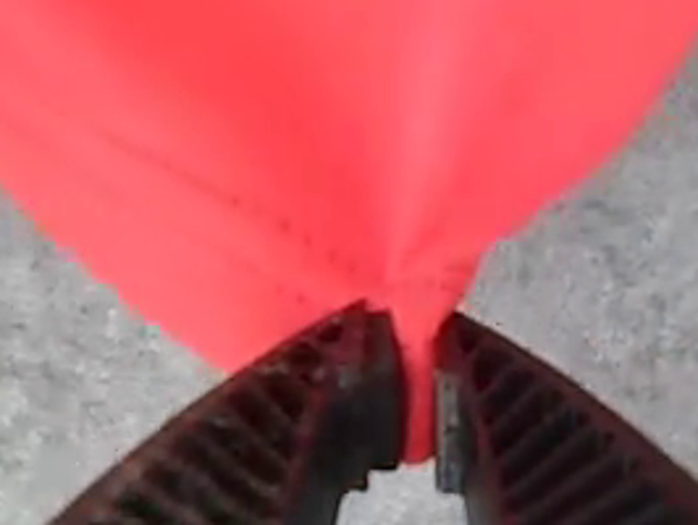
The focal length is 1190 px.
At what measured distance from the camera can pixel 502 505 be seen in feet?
0.342

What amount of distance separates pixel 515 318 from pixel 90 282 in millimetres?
78

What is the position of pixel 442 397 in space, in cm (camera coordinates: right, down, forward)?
(1.0, 1.4, 12.6)

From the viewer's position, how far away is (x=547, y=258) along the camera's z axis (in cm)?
20.6

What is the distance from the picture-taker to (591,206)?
0.650ft

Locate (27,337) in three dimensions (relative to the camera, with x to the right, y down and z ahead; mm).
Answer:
(-60, 14, 235)

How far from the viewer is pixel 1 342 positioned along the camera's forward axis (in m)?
0.237

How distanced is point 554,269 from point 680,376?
3.4 cm

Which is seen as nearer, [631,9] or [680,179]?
[631,9]

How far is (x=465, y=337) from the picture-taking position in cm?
13.3

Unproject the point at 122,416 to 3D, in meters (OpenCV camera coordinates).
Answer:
(-0.044, 0.030, 0.244)

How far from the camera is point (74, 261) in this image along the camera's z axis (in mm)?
223

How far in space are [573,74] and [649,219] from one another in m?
0.043

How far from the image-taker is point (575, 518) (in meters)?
0.099

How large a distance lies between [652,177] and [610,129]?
0.028m

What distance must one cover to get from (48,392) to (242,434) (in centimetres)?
13.9

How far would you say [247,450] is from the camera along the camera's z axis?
11.2cm

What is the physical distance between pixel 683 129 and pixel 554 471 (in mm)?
96

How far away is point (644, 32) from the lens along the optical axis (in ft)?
0.536
